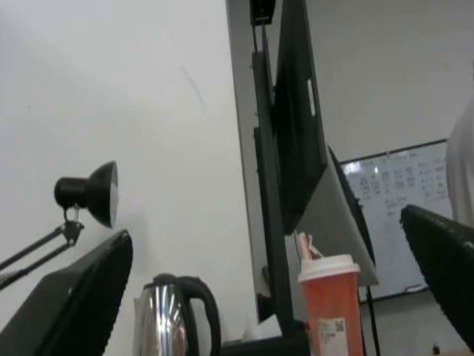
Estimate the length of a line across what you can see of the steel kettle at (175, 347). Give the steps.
Actual span ~ 19.8 cm
Edges: (134, 347), (220, 347)
Span in the image = 220 - 134 = 86 px
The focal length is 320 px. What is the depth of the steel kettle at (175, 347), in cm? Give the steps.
Depth = focal length * actual span / span in the image = 320 * 19.8 / 86 = 73.7 cm
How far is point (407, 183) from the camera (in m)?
2.70
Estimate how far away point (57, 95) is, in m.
1.02
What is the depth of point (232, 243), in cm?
90.8
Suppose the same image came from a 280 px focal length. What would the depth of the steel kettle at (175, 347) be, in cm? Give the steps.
Depth = focal length * actual span / span in the image = 280 * 19.8 / 86 = 64.5 cm
